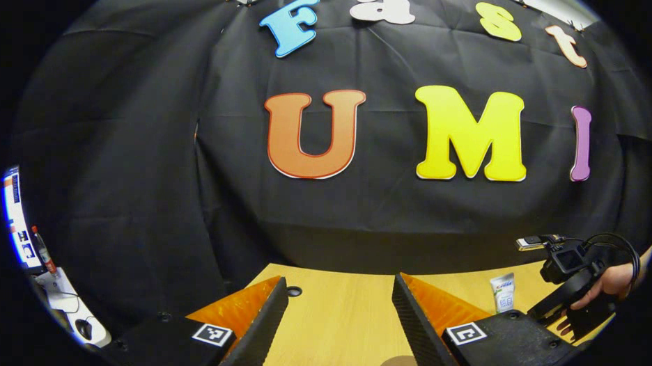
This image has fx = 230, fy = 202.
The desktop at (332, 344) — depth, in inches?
12.7
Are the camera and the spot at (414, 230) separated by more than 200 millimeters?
yes
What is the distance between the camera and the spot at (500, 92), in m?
0.451
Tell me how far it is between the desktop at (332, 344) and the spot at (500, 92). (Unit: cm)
85.2
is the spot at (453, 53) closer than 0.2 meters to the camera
no
